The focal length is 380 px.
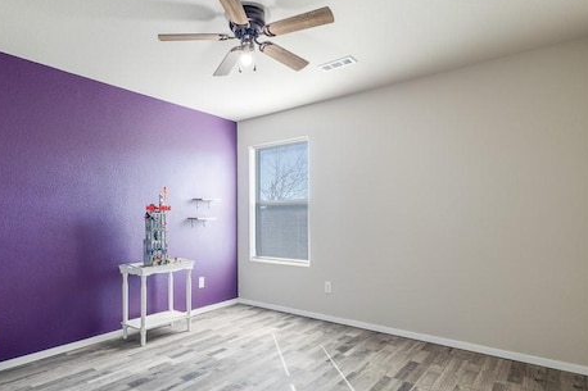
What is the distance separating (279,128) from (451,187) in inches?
83.7

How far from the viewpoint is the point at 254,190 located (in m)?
5.03

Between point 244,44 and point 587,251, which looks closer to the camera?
point 244,44

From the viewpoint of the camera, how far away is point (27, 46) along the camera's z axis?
2728mm

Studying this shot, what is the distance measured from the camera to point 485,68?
11.2 ft

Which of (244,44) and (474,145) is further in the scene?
(474,145)

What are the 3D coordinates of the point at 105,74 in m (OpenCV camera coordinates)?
(-1.73, -1.10, 3.32)

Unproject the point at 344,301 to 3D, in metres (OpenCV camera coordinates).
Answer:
(0.53, 1.16, 4.13)

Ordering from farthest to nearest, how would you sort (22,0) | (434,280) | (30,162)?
(434,280) > (30,162) > (22,0)

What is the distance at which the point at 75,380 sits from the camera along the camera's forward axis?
99.4 inches

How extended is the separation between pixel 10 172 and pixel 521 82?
4.15 m

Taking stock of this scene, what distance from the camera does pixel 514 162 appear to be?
3.26m

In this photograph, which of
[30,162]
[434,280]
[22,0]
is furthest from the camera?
[434,280]

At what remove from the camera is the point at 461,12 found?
262cm

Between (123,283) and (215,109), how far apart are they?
227cm

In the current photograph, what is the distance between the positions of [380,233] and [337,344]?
1180mm

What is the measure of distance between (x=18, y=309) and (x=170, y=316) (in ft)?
4.40

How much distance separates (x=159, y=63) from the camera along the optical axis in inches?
123

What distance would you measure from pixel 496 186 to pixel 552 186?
0.37 m

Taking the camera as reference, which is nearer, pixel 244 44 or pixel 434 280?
pixel 244 44

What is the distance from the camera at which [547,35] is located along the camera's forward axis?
9.84ft

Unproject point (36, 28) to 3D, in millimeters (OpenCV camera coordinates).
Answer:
(-1790, -1158, 2486)

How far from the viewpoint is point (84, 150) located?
131 inches
